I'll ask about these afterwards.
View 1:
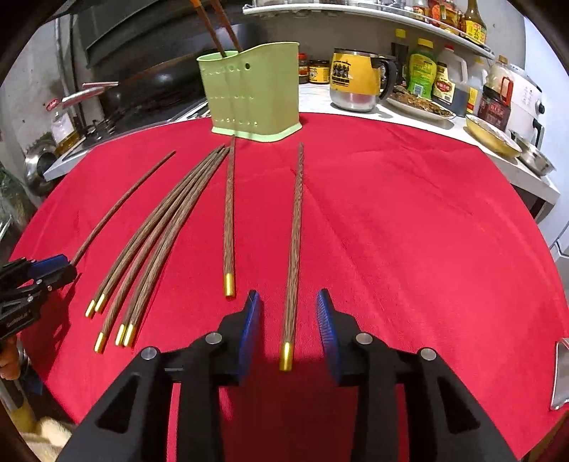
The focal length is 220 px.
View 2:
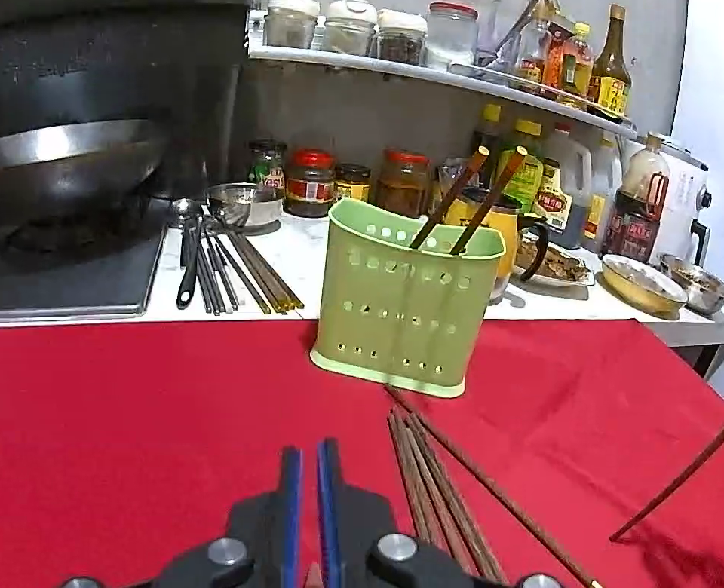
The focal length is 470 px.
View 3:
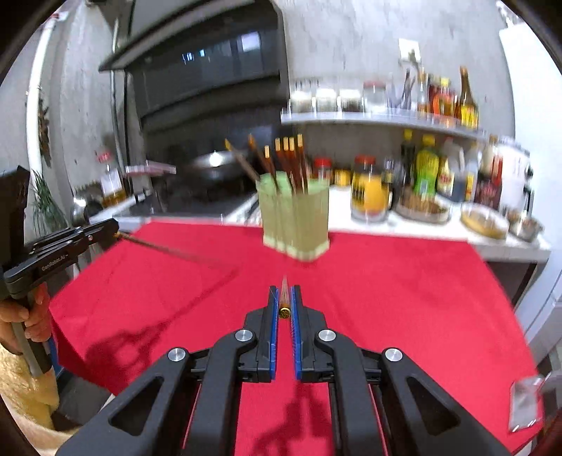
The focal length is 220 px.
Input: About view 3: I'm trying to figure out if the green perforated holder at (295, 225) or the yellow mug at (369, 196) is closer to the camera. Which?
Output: the green perforated holder
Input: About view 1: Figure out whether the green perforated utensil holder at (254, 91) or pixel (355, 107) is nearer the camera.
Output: the green perforated utensil holder at (254, 91)
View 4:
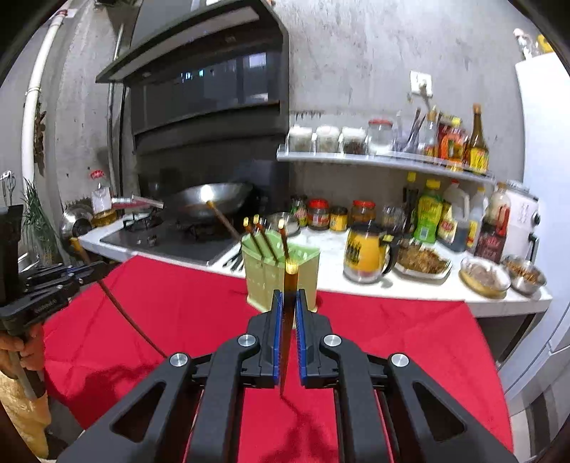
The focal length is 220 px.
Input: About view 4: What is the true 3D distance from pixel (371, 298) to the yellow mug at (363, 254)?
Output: around 9.9 cm
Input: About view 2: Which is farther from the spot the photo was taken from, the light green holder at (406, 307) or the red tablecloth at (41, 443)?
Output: the light green holder
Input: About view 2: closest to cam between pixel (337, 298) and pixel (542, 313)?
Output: pixel (337, 298)
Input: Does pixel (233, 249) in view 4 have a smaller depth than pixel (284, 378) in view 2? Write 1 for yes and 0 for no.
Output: 0
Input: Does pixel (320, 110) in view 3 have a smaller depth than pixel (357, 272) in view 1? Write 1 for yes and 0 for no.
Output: 0
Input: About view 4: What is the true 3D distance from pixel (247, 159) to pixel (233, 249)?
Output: around 40.0 cm
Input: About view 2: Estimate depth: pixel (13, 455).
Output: around 24.1 cm
